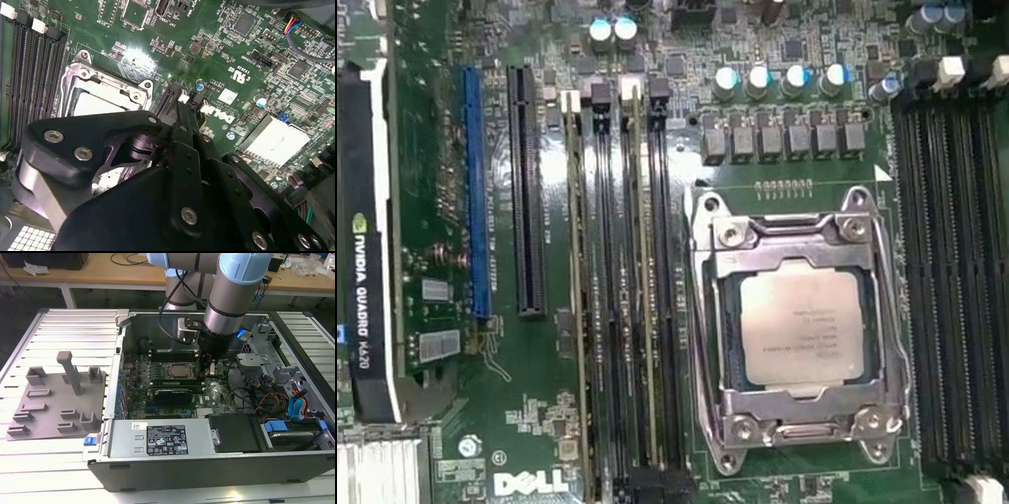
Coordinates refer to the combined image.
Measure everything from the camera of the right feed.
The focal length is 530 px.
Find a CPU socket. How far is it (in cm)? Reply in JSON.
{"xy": [797, 327], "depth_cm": 18.7}
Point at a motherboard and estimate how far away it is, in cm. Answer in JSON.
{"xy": [534, 401], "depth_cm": 19.1}
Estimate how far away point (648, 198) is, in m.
0.194
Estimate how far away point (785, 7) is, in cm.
20.1
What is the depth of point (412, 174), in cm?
13.3
